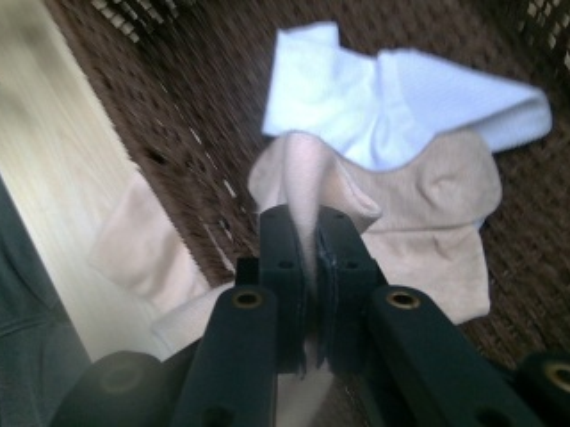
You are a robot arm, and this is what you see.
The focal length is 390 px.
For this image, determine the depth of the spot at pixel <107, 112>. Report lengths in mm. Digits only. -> 202
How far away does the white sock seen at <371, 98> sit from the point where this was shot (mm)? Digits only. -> 283
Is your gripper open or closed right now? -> My gripper is closed, with fabric pinched between its fingers.
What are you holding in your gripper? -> A pale pinkish-beige sock
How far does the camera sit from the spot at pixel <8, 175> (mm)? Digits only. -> 340
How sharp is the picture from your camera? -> The picture is somewhat soft and blurry, with little fine detail.
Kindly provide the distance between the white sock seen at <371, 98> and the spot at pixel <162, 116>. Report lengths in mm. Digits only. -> 148
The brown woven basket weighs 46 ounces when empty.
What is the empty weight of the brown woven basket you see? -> The brown woven basket weighs 46 ounces when empty.
